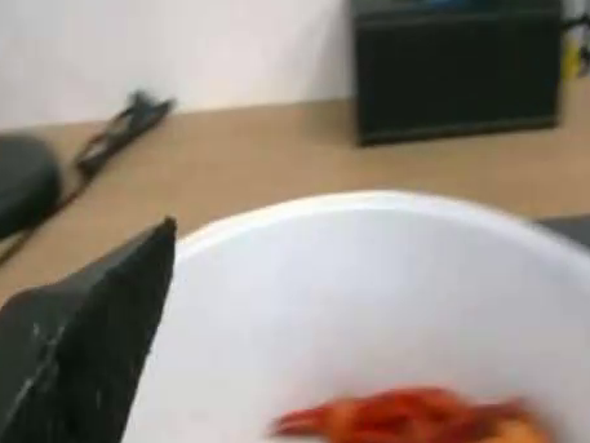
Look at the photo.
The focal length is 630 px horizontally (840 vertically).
What's the length of the vector from the bowl at (376, 309) to the spot at (589, 313)? Tell me briefly.
Around 4.2 inches, point to point.
Could you estimate how far the bowl at (376, 309) is from the camera? Tell me briefly.
Roughly 12.3 inches.
Please estimate how far the spot at (279, 238) lies from the spot at (456, 377). Tell me briefly.
My estimate is 3.9 inches.
Distance of the spot at (373, 298) from the lens? Tell me briefly.
Roughly 12.3 inches from the viewpoint.
Depth to the spot at (545, 348), please. Tell me briefly.
About 10.2 inches from the camera.
